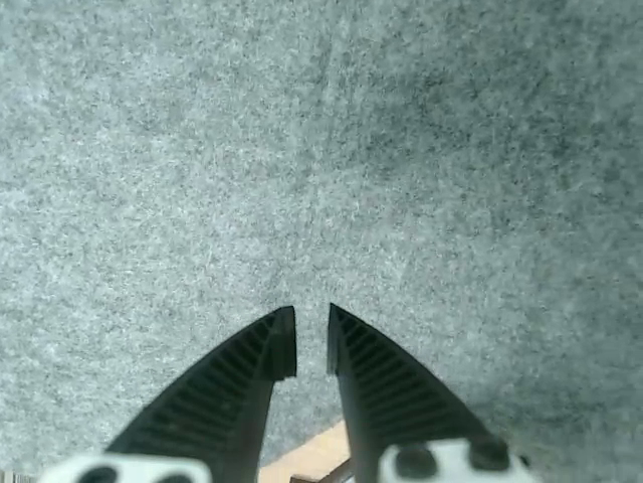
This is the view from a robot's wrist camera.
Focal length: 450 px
What's the camera's distance to the spot at [539, 106]? Roughly is fine.
18 cm.
Which one's further back, the spot at [24, 88] or the spot at [516, 368]?
The spot at [516, 368].
is the spot at [608, 387] behind the spot at [500, 111] depth-wise
Yes.
Compute the depth of the spot at [234, 77] in camera coordinates. Roughly is fine.
18 cm.
Depth to the spot at [67, 167], please. Roughly is fine.
19 cm.
Kindly provide the distance between the spot at [539, 106] and the spot at [608, 387]. Roughly is fine.
14 cm.
Find the distance between the spot at [234, 77] and the spot at [24, 88]. Roughly is fine.
8 cm.
